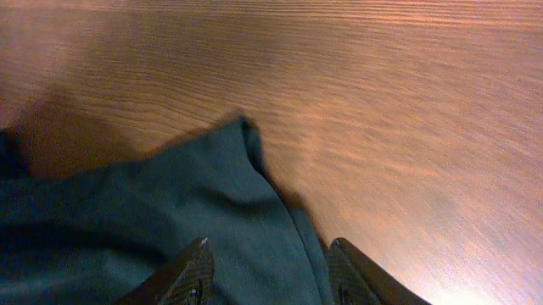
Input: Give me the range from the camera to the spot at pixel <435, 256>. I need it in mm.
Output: ~173 mm
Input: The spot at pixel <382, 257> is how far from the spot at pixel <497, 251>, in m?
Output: ~0.065 m
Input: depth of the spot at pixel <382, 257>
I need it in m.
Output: ~0.184 m
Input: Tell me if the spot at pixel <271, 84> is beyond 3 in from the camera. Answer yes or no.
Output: yes
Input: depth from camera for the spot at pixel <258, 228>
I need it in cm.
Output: ~21.0 cm
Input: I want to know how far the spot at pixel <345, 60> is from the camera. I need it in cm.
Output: ~19.1 cm
